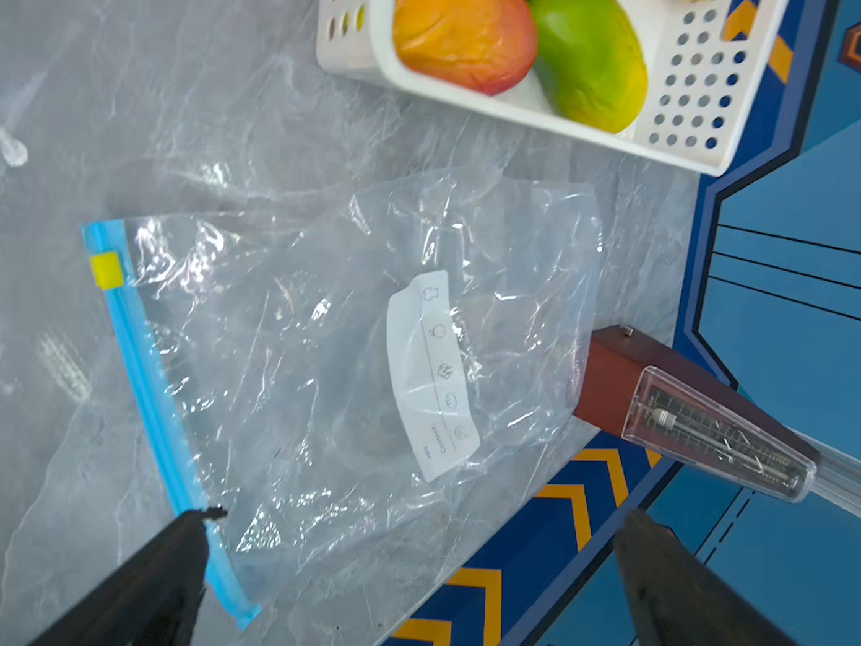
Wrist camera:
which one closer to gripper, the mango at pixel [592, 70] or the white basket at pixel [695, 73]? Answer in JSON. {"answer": "mango"}
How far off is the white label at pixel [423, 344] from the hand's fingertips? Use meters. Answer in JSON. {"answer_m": 0.204}
